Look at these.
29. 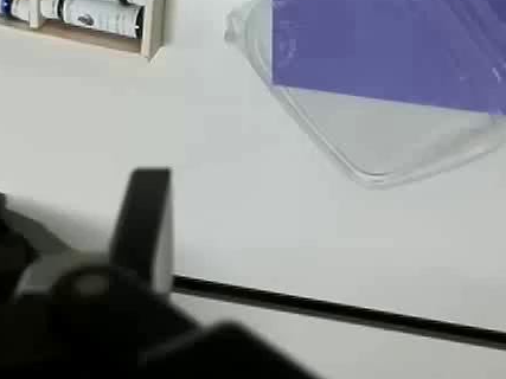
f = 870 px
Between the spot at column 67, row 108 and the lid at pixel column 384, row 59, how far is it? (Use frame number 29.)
Just about 10.1 inches.
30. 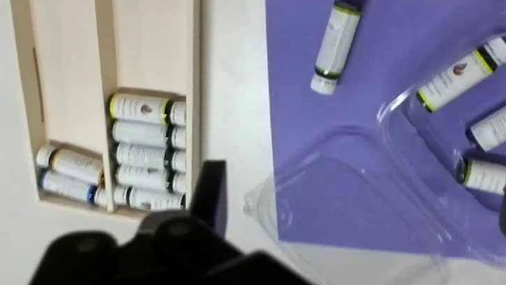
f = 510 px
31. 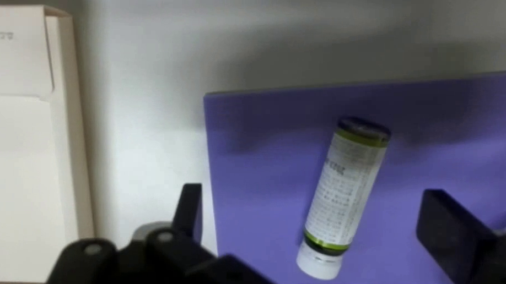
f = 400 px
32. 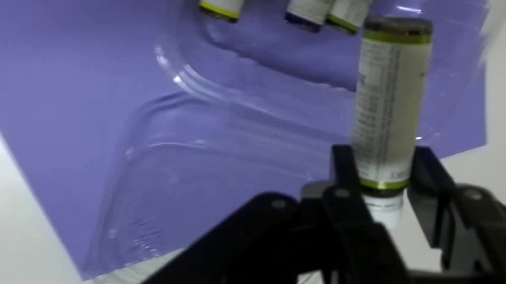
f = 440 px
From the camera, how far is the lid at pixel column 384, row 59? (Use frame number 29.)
It's about 23.6 inches away.
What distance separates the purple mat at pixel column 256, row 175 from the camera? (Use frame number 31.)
Approximately 8.1 inches.
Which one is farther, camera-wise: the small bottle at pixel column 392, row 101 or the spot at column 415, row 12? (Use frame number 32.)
Looks like the spot at column 415, row 12.
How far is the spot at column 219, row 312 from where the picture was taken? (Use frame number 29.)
Estimated at 30.4 inches.
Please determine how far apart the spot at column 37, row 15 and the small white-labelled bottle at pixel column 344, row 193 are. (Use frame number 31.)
About 6.0 inches.
